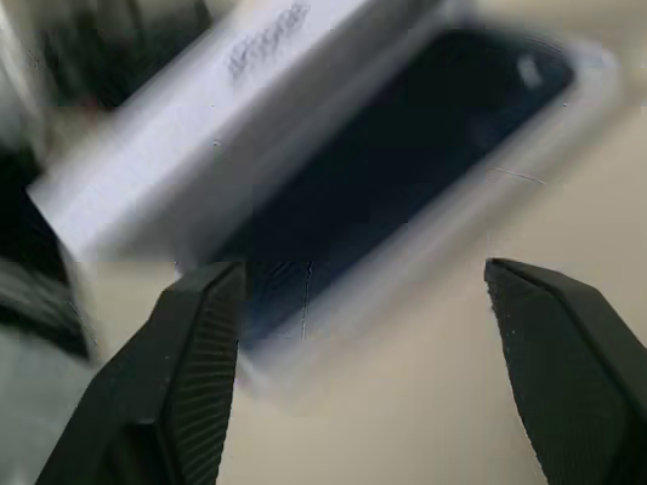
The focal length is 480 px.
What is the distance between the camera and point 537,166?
16.6cm

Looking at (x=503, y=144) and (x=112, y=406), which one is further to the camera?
(x=503, y=144)

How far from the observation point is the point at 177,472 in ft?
0.201

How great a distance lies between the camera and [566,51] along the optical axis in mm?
182

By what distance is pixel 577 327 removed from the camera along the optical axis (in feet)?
0.224

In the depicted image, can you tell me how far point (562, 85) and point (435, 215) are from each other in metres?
0.068

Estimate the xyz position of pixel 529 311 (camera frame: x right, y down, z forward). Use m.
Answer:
(0.035, 0.012, 0.082)

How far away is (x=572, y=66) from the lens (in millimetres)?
178

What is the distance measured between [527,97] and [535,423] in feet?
0.457

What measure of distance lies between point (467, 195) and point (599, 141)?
0.047 metres

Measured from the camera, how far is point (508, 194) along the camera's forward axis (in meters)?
0.166

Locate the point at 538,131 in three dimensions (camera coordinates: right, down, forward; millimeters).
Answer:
(77, -40, 171)

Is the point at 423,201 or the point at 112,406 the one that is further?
the point at 423,201

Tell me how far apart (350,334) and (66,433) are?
0.117 meters

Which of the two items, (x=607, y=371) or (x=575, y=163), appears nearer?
(x=607, y=371)

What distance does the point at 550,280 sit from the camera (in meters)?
0.080

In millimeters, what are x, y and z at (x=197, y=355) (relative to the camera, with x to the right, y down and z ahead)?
(-18, 16, 68)

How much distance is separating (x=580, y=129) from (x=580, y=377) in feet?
0.417

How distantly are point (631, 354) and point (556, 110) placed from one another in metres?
0.132

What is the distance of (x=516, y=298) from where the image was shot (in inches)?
3.43

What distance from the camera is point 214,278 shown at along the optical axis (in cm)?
8.2
